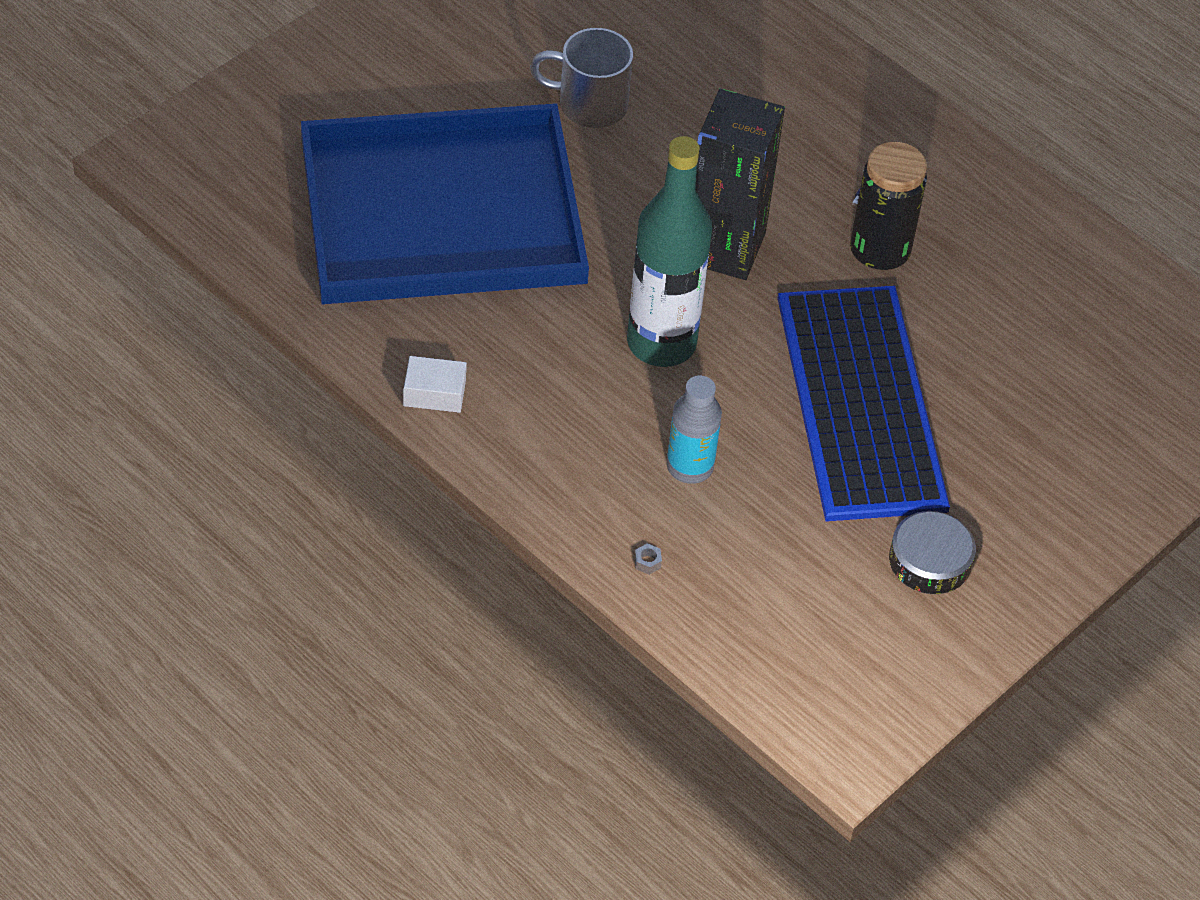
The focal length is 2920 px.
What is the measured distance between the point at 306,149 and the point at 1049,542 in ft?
3.049

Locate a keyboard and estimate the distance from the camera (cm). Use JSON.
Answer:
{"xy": [862, 404], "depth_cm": 308.3}

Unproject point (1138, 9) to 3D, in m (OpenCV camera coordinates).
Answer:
(0.816, -0.667, 4.422)

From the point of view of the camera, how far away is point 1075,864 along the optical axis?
3.514 meters

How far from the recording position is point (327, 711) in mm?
3585

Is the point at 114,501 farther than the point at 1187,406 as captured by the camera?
Yes

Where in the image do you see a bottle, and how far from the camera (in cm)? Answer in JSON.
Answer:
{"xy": [670, 265], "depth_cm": 298.9}

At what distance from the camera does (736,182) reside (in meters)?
3.086

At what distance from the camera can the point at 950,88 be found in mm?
4297

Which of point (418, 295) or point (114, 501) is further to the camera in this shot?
point (114, 501)

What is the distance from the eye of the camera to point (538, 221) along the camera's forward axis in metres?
3.232

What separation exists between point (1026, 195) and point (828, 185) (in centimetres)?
22.5

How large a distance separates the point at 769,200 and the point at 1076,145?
3.870 feet

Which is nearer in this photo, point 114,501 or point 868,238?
point 868,238

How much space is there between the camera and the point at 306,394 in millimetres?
3883

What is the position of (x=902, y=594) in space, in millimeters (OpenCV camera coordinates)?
(307, 146, 2958)

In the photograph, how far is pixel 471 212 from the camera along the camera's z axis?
3235 millimetres

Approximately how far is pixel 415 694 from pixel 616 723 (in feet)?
0.823

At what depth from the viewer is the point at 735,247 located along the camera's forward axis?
10.382 feet
